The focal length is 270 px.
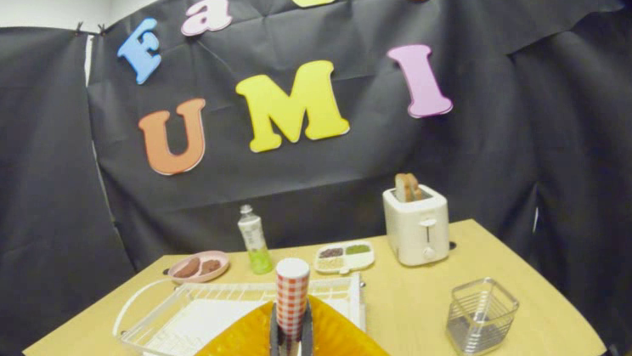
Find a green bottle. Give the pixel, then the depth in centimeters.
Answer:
(254,239), 68.9 centimeters

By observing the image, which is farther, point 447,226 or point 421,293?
point 447,226

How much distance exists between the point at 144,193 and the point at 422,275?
1049 mm

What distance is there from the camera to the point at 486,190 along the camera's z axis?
87.6 cm

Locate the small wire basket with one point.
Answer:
(481,317)

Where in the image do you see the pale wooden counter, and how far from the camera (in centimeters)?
(413, 324), 36.7 centimeters

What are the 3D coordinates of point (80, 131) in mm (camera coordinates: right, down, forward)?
(-1016, -260, 842)

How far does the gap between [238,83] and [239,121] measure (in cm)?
16.9

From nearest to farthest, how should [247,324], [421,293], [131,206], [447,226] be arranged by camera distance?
1. [247,324]
2. [421,293]
3. [447,226]
4. [131,206]

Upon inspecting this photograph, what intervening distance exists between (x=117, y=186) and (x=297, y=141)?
0.811 meters

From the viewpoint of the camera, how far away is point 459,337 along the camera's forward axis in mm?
284

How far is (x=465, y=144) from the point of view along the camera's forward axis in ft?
2.876

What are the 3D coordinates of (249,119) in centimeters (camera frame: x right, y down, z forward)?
(-23.6, -24.4, 94.4)

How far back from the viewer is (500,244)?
1.922 feet

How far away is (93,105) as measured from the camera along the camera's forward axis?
89.7cm

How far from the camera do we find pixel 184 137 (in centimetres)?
95.6

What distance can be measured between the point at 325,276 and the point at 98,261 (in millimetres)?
948

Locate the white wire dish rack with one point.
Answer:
[183, 319]

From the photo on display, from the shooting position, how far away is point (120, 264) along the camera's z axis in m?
0.912

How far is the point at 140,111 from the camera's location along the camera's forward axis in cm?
94.7

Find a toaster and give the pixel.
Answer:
(417, 224)

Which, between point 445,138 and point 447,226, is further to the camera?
point 445,138

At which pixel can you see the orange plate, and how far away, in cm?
(336, 345), 8.6 cm
